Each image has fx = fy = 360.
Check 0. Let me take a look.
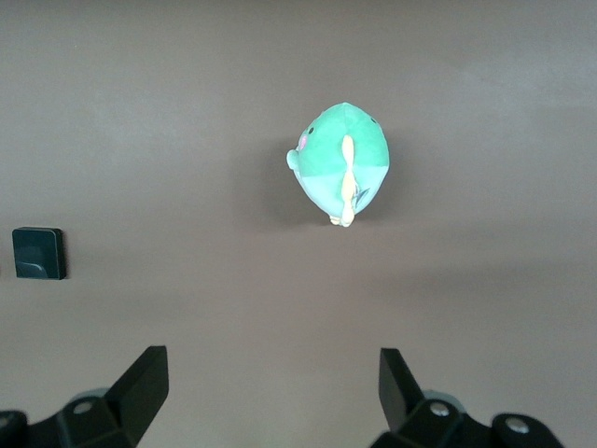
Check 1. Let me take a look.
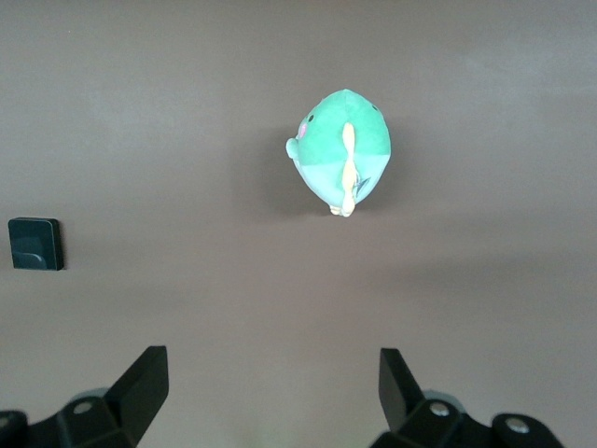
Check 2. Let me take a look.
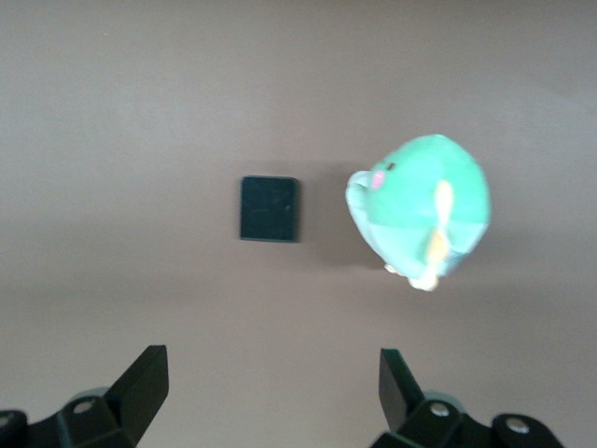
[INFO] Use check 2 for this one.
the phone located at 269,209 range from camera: 472 mm.
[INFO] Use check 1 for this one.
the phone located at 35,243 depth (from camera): 576 mm.
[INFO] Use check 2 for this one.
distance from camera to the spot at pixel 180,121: 468 mm.
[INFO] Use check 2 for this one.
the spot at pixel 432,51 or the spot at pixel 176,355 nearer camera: The spot at pixel 432,51.
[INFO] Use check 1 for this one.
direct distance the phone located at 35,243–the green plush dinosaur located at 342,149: 525 mm.
